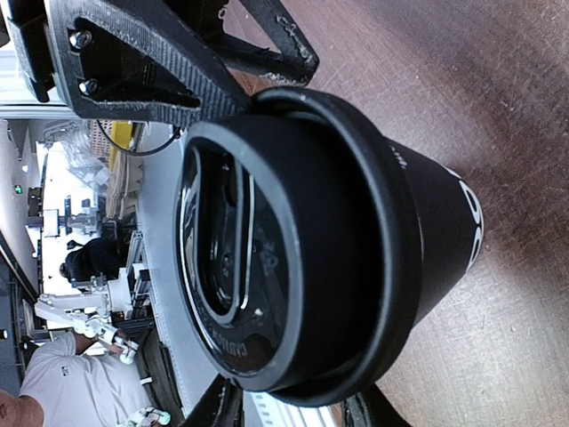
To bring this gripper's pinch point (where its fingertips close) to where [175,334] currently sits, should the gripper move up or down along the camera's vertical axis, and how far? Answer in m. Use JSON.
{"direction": "down", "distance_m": 0.187}

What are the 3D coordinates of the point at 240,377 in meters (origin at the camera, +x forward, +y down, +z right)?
(0.066, 0.041, -0.012)

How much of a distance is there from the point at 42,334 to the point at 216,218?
3.248 meters

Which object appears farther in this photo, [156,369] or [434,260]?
[156,369]

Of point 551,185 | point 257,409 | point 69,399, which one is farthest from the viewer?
point 69,399

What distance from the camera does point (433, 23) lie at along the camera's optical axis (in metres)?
0.135

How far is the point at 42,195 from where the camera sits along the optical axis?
2900 mm

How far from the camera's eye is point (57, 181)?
3.026 metres

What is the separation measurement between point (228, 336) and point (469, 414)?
0.151m

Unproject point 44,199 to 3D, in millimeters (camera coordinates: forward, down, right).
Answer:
(2845, -143, -2977)

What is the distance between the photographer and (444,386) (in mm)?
138

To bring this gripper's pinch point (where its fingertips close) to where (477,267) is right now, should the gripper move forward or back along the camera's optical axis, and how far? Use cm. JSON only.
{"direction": "forward", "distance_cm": 3.6}

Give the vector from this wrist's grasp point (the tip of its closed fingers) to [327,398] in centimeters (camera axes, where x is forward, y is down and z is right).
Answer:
(-3.5, -1.3, 0.7)

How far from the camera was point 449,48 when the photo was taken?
0.427ft

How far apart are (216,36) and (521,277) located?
0.184m

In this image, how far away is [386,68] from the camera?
16.4cm

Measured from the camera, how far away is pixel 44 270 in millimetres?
2534

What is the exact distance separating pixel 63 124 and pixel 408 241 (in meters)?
1.244

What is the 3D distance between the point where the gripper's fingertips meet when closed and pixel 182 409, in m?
0.698

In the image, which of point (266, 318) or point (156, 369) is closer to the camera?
point (266, 318)

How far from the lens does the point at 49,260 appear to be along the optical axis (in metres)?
2.618

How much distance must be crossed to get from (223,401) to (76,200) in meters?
3.947

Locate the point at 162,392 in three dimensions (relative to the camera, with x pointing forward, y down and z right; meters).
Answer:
(0.719, 0.529, -0.370)

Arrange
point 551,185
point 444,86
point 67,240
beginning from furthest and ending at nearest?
1. point 67,240
2. point 444,86
3. point 551,185

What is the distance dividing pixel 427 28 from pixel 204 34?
0.122 metres

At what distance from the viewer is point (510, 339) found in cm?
11.1

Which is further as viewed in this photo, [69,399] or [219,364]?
[69,399]
